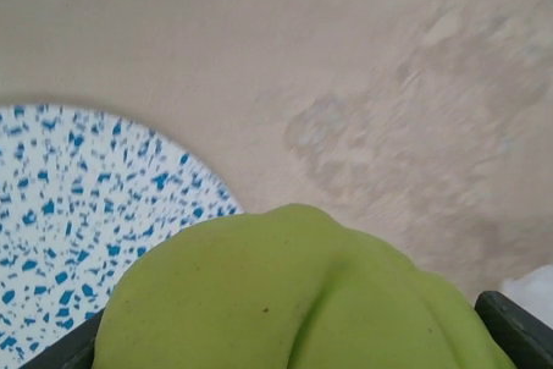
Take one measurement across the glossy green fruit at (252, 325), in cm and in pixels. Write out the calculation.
Physical size ~ 6.3 cm
Edge pixels: (100, 325), (484, 325)
Size in the image = 484 - 100 = 384 px
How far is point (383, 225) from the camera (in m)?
0.32
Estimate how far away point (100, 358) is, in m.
0.07
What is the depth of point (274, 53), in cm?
34.0
